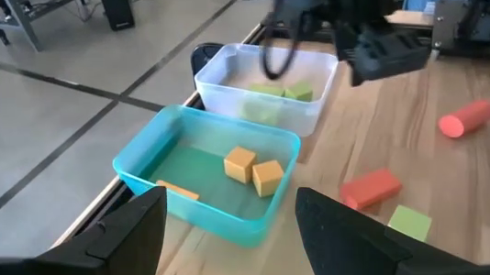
### To fill a windowsill from end to end, which would you need a greater number of, the orange bar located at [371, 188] or the teal bin located at [180, 148]?
The orange bar

### If the orange bar swapped spots with whatever lies at the centre of the frame, would the orange bar head right or left?
Left

### If a sorter got both items wrong, which would it have put in the 'small' bin: the teal bin located at [180, 148] or the orange bar?
The teal bin

